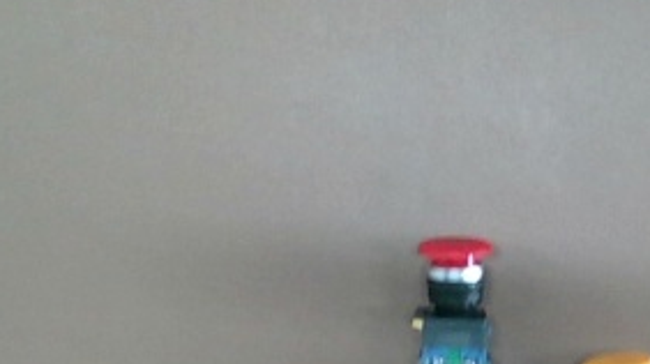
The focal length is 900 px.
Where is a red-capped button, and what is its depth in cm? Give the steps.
Position in the image: (443, 249)
Edges: (420, 252), (492, 252)
Span in pixels = 492 - 420 = 72 px
Real span ≈ 3.6 cm
Distance = focal length · real span / span in pixels = 900 · 3.6 / 72 = 45.0 cm
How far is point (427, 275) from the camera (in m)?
0.471
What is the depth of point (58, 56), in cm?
47.1
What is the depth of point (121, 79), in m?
0.470
